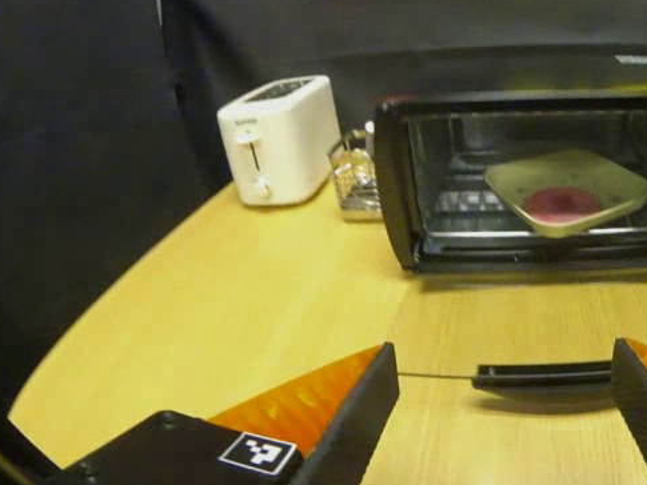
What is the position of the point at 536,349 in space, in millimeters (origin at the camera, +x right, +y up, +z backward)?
(150, -97, -284)

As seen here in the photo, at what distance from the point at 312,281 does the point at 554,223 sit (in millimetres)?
243

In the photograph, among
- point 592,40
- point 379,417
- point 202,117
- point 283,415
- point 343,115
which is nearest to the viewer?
point 283,415

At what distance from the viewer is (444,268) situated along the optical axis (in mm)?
369

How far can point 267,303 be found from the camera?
0.423 metres

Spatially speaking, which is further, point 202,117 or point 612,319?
point 202,117

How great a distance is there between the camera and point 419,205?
0.373 metres

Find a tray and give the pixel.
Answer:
[570, 188]

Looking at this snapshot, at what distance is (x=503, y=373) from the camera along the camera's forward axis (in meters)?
0.248

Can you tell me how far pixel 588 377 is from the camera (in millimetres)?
216

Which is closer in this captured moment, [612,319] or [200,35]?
[612,319]

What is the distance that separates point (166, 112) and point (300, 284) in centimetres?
59.5

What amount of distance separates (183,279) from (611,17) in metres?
0.751

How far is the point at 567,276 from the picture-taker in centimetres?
33.4

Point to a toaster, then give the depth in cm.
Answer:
(278, 137), 51.8 cm

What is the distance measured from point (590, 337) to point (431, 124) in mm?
242

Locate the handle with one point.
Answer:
(542, 375)

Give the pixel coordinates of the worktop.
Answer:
[220, 311]

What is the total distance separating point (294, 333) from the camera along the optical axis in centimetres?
37.7

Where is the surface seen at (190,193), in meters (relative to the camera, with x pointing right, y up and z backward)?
(-0.303, 0.104, -0.912)

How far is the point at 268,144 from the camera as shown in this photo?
52.4 centimetres
